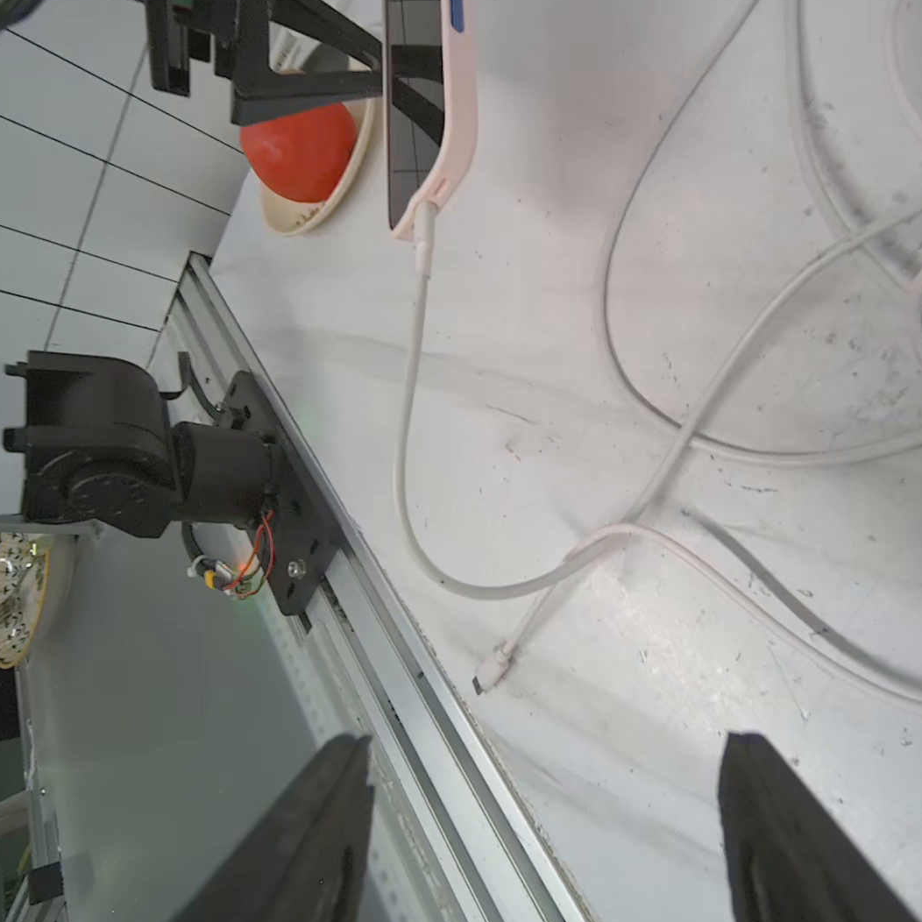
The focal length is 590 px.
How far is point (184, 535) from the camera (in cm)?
50.1
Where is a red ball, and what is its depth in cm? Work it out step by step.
Position in the image: (298, 149)
Edge pixels: (255, 171), (354, 145)
Span in pixels = √((354 − 255)² + (171 − 145)²) = 102 px
Actual span ≈ 7.1 cm
Depth = focal length × actual span / span in pixels = 590 × 7.1 / 102 = 41.1 cm
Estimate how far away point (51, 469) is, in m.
0.296
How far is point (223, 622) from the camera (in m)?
0.457
